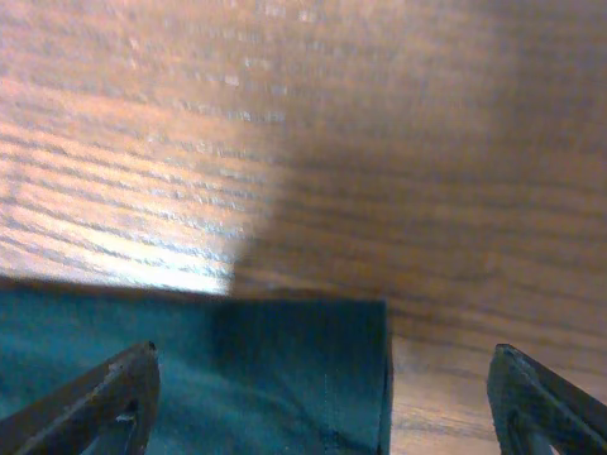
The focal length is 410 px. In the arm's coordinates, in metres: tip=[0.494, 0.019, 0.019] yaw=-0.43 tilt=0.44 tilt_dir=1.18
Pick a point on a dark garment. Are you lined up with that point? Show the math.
Dark garment: at (277, 372)
Where the gripper would land: (324, 342)
Error right in the image ~ -0.015 m
Error up in the image ~ -0.009 m
Image right, in the arm's axes = (cos(yaw), sin(yaw)) = (cos(-0.43), sin(-0.43)) = (0.909, -0.417)
Image up, in the arm's axes = (-sin(yaw), cos(yaw)) = (0.417, 0.909)
Move = error right * image right + error up * image up = -0.015 * (0.909, -0.417) + (-0.009) * (0.417, 0.909) = (-0.017, -0.002) m
Goal = tip + move = (0.494, 0.019) + (-0.017, -0.002) = (0.477, 0.017) m
Distance to move = sqrt((-0.017)**2 + (-0.002)**2) = 0.017 m
Lined up (within 0.02 m)? 0.017 < 0.02, so yes
